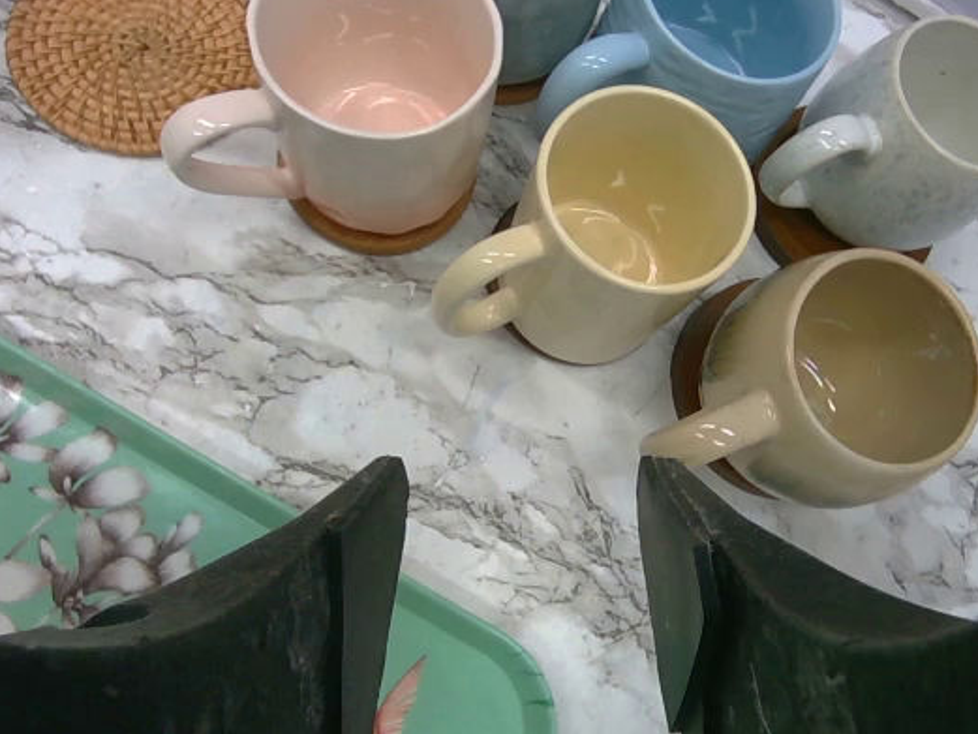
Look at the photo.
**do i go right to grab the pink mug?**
No.

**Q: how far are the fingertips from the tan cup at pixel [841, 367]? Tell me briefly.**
23.4cm.

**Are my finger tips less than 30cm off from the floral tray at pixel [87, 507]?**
Yes.

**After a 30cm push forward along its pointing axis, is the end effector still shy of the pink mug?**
No.

